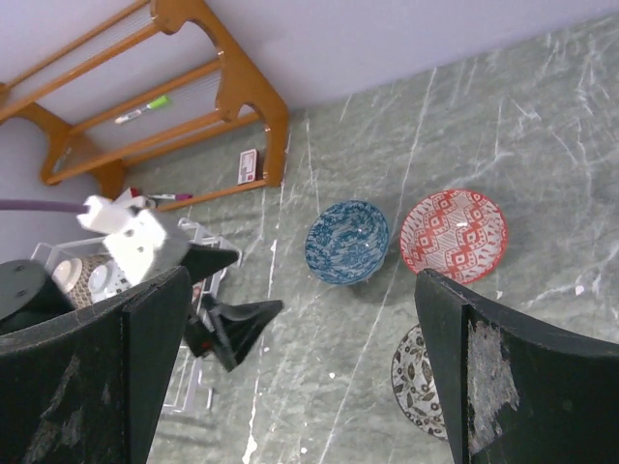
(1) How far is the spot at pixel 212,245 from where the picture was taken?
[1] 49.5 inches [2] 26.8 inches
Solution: [2] 26.8 inches
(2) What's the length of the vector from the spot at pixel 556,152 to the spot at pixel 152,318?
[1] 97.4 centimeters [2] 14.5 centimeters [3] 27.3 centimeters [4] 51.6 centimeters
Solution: [4] 51.6 centimeters
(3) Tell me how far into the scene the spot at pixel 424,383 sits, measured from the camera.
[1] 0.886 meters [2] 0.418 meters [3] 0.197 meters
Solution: [2] 0.418 meters
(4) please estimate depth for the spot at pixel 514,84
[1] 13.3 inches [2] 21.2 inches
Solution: [2] 21.2 inches
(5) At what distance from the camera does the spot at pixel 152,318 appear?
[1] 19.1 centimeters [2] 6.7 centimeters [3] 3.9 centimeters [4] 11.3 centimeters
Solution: [4] 11.3 centimeters
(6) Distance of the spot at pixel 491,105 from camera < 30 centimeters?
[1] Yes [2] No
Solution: [2] No
